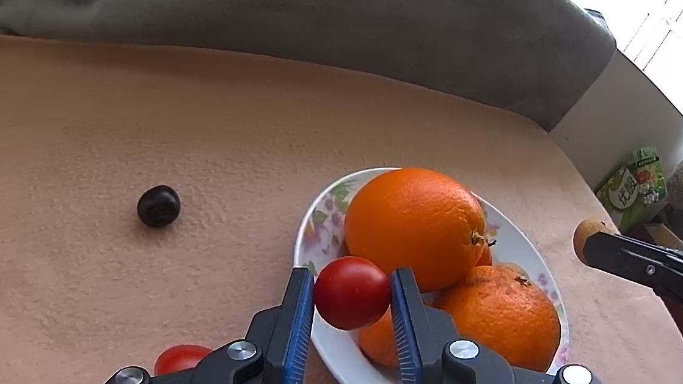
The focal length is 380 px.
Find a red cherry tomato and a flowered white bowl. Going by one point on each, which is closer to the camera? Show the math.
Red cherry tomato: at (351, 293), depth ≈ 11.3 cm
Flowered white bowl: at (321, 219), depth ≈ 19.9 cm
Comparison: 11.3 < 19.9
Closer: red cherry tomato
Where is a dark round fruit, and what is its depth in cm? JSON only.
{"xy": [159, 205], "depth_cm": 17.5}
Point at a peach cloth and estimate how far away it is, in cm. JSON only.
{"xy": [55, 265], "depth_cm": 14.0}
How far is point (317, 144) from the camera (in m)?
0.283
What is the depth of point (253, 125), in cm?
26.8
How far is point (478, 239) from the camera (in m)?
0.167
